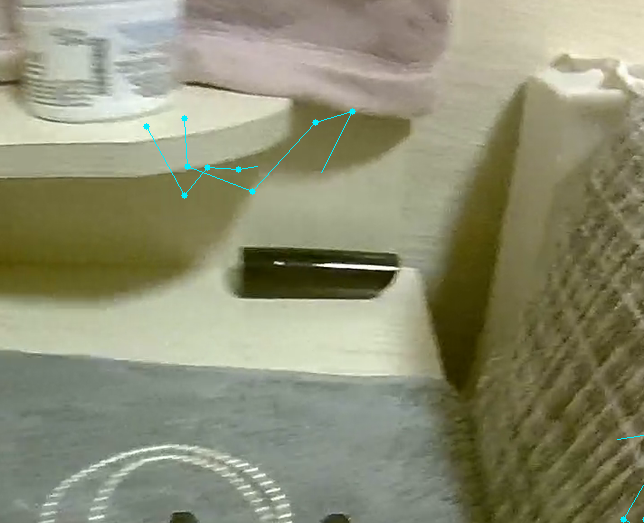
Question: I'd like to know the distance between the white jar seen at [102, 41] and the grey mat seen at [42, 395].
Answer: 13.5 centimeters

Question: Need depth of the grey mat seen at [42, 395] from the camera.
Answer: 24.1 centimeters

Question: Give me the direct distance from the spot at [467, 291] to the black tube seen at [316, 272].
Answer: 10.7 centimeters

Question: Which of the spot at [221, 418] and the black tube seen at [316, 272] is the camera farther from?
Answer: The black tube seen at [316, 272]

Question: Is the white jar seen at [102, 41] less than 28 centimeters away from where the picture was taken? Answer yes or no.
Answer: Yes

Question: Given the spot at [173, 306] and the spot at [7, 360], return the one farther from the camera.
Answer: The spot at [173, 306]

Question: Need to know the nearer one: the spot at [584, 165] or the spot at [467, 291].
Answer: The spot at [584, 165]

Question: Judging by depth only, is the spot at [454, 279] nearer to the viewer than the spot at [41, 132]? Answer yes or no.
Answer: No

